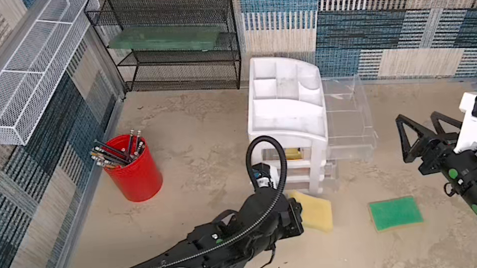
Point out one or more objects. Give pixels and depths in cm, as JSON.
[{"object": "clear plastic drawer", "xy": [351, 135], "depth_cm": 94.0}, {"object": "green sponge", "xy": [392, 213], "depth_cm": 93.0}]
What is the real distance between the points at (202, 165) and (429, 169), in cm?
64.3
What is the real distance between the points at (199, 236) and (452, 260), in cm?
60.9
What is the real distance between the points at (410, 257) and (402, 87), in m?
0.557
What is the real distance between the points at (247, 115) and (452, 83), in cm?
78.1
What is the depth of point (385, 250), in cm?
89.1
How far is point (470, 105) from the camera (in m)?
0.560
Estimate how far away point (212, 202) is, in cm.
98.0
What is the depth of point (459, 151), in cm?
57.9
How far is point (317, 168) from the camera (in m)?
0.884
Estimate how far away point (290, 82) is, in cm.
95.0
